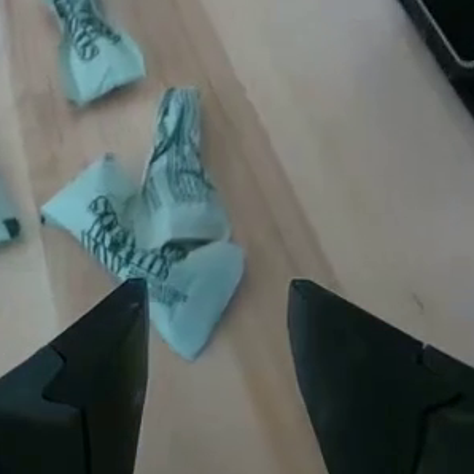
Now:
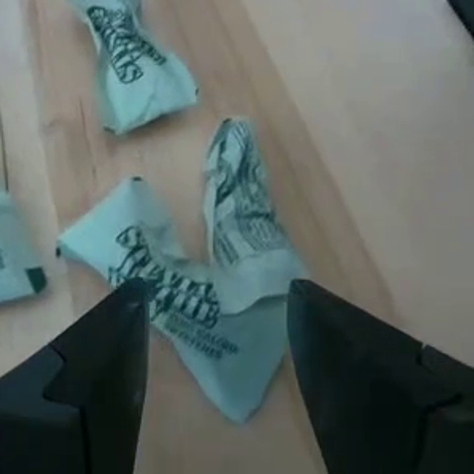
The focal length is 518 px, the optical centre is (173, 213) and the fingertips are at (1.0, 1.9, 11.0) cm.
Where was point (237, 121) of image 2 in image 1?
[179, 90]
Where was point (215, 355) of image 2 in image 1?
[167, 302]
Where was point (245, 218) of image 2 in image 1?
[175, 173]
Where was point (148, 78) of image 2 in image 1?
[104, 56]
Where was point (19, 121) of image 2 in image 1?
out of view
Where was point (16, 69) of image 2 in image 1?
out of view
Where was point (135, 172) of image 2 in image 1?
[94, 137]
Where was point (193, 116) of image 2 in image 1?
[144, 86]
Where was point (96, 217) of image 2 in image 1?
[74, 190]
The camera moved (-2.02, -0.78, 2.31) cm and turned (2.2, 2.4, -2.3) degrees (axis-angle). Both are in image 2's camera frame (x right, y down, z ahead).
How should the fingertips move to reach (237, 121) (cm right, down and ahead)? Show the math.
Match in image 1: (179, 90)
Lens distortion: small
With the camera's turn undone = (179, 90) rotated by (-2.2, -2.4, 2.3) degrees = (162, 111)
Parallax in x = 162 - 237 = -75 px
Pixels from centre = 162 - 173 = -11 px
Depth = (focal length * move right - pixels from centre * move ahead) / parallax = (518 * (-2.02) - (-11) * 2.31) / (-75) = (-1046.36 - (-25.41)) / (-75) = -1020.95 / (-75) = 13.6 cm
Right of the camera = (x - centre x) * depth / focal length = (237 - 173) * 13.6 / 518 = 1.7 cm
Down from the camera = (y - centre y) * depth / focal length = (121 - 213) * 13.6 / 518 = -2.4 cm
Offset = (right, down, depth) - fingertips = (1.7, -2.4, 13.6) - (1.0, 1.9, 11.0) = (0.7, -4.3, 2.6) cm
Would the fingertips close on that exact spot? no
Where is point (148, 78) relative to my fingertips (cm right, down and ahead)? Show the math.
Match in image 1: (104, 56)
Lens distortion: small
With the camera's turn undone = (104, 56) rotated by (-2.2, -2.4, 2.3) degrees = (89, 74)
Parallax in x = 89 - 148 = -59 px
Pixels from centre = 89 - 173 = -84 px
Depth = (focal length * move right - pixels from centre * move ahead) / parallax = (518 * (-2.02) - (-84) * 2.31) / (-59) = (-1046.36 - (-194.04)) / (-59) = -852.32 / (-59) = 14.4 cm
Right of the camera = (x - centre x) * depth / focal length = (148 - 173) * 14.4 / 518 = -0.7 cm
Down from the camera = (y - centre y) * depth / focal length = (78 - 213) * 14.4 / 518 = -3.8 cm
Offset = (right, down, depth) - fingertips = (-0.7, -3.8, 14.4) - (1.0, 1.9, 11.0) = (-1.7, -5.7, 3.4) cm
Would the fingertips close on that exact spot? no
